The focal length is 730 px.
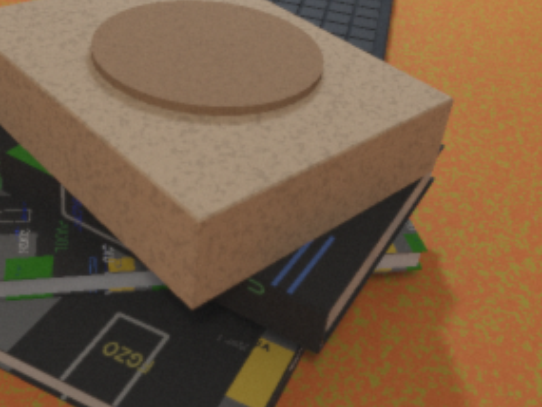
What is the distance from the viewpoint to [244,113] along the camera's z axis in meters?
0.264

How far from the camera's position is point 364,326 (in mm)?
301

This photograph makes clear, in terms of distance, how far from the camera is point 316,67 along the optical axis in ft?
0.959

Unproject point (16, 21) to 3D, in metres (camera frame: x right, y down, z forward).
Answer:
(-0.108, -0.077, 0.302)

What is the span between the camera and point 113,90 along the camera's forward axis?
267 millimetres

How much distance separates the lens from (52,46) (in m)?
0.288

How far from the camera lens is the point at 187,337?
0.270 m

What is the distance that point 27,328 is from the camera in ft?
0.869

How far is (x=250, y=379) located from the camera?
10.22 inches

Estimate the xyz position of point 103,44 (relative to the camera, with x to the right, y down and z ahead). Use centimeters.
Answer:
(-6.7, -6.4, 28.6)

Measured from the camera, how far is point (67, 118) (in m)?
0.256

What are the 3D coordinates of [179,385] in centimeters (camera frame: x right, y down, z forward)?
(-3.1, 6.1, 25.4)
